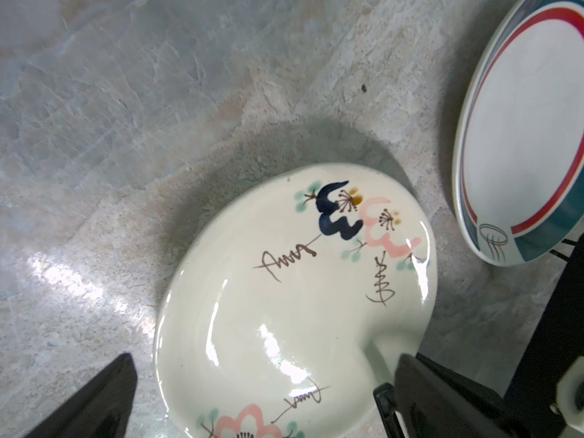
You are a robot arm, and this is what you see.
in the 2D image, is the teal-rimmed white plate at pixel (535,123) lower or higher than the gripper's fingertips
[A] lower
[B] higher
B
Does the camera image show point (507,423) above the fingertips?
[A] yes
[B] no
B
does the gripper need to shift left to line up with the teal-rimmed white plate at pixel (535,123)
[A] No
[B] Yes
A
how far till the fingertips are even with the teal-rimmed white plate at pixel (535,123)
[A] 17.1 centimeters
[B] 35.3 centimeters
A
